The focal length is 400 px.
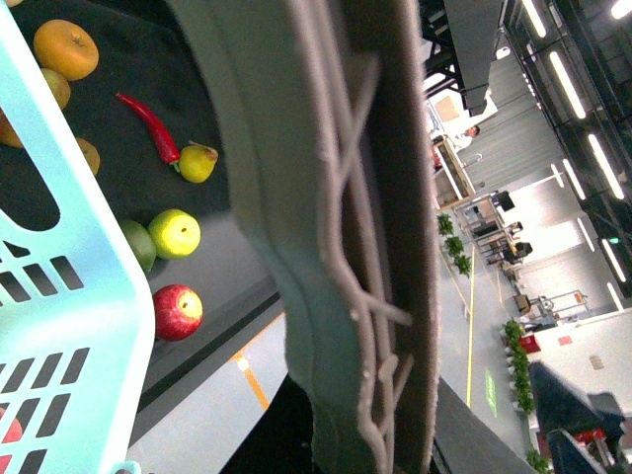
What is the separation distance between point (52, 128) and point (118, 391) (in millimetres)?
139

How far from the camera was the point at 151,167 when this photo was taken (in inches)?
26.51

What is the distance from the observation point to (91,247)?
9.35 inches

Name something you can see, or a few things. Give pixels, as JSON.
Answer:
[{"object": "handle", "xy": [336, 248]}]

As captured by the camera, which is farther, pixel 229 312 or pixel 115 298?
pixel 229 312

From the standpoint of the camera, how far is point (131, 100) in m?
0.678

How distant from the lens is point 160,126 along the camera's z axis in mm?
699

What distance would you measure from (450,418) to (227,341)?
0.603 meters

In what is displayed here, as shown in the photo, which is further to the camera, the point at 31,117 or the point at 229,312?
the point at 229,312

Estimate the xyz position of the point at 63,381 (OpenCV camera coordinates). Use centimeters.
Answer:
(-13.8, 7.7, 21.3)

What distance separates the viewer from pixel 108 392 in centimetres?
20.6

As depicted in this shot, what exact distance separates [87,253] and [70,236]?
1.4cm

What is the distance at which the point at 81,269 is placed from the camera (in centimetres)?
23.5

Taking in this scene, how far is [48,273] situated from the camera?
234 millimetres

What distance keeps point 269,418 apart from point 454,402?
0.034 meters

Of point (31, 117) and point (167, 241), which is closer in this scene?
point (31, 117)

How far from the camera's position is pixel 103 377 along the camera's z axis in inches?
8.33

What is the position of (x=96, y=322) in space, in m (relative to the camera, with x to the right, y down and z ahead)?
(-0.128, 0.048, 0.229)
